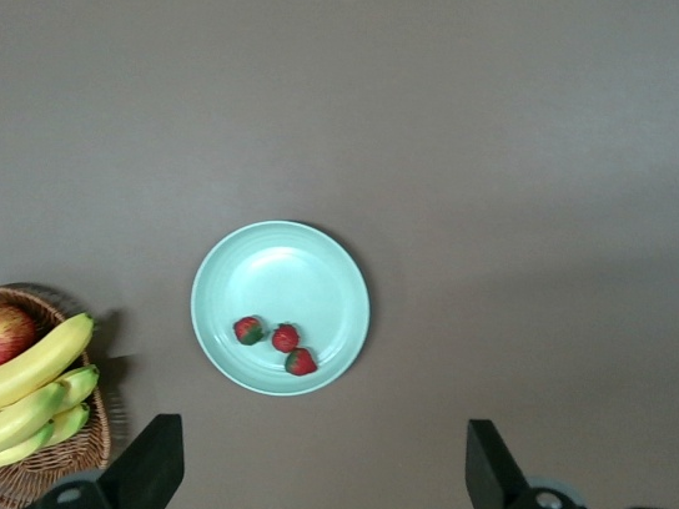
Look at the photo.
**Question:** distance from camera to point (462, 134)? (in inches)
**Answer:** It's about 20.7 inches away.

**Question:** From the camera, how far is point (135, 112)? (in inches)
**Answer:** Looks like 21.7 inches.

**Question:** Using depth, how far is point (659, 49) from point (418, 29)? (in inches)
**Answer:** 10.1 inches

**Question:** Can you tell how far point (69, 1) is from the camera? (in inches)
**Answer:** 21.5 inches from the camera.

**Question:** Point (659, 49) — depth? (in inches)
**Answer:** Estimated at 19.7 inches.

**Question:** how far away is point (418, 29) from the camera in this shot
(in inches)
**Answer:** Approximately 20.4 inches.

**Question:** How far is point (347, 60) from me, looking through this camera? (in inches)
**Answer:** Looks like 20.8 inches.

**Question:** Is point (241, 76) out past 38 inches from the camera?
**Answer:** No

